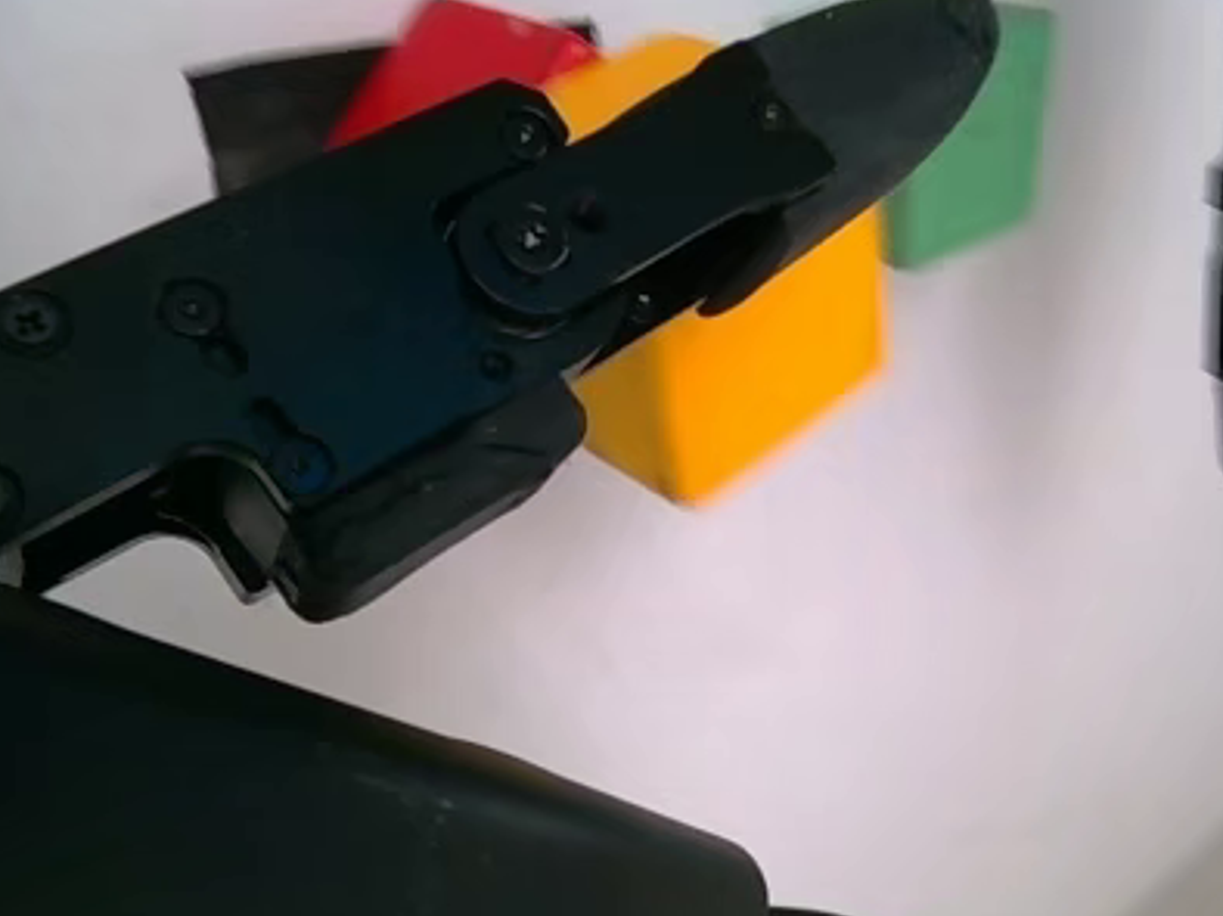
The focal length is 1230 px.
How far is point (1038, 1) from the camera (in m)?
0.347
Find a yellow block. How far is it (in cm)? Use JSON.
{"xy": [690, 405], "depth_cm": 17.4}
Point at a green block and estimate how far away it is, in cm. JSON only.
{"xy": [973, 187], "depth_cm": 28.0}
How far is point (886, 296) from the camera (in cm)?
35.7
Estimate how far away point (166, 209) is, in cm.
20.9
